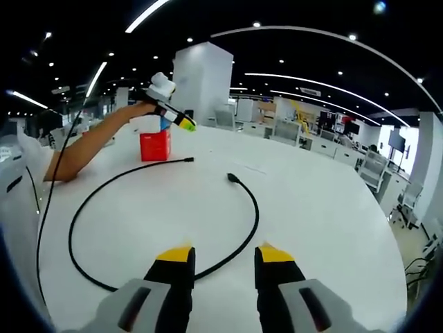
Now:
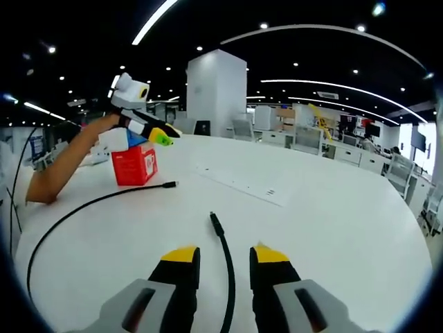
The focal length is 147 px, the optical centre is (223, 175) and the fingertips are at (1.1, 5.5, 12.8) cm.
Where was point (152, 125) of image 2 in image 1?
[182, 115]
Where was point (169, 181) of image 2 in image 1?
[187, 157]
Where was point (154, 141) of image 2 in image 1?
[183, 128]
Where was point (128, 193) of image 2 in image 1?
[152, 167]
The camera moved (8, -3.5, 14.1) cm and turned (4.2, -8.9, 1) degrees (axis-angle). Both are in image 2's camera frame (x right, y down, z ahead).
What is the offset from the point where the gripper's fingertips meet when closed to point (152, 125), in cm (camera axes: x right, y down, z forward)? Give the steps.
Same point in image 1: (182, 115)
Lens distortion: too large to triangulate
Depth ≈ 25.5 cm
Right of the camera ≈ -14.0 cm
Down from the camera ≈ -9.9 cm
From the fingertips = (right, down, depth) − fingertips = (-14.0, -9.9, 25.5) − (1.1, 5.5, 12.8) = (-15.1, -15.4, 12.7) cm
Is that point where the fingertips would close? no
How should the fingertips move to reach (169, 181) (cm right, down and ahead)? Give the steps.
Same point in image 1: (187, 157)
Lens distortion: small
Corrected for the turn = (187, 157) rotated by (-4.2, 8.9, -1) degrees = (210, 169)
Shift in x = 210 − 169 = 41 px
Pixels from centre = 210 − 223 = -13 px
Depth = (focal length × move right − pixels from centre × move ahead) / shift = (147 × 8 − (-13) × 14.1) / 41 = (1176 − (-183.3)) / 41 = 1359.3 / 41 = 33.2 cm
Right of the camera ≈ -12.8 cm
Down from the camera ≈ 1.5 cm
From the fingertips = (right, down, depth) − fingertips = (-12.8, 1.5, 33.2) − (1.1, 5.5, 12.8) = (-13.9, -4.0, 20.4) cm
Is that point where the fingertips would close? no
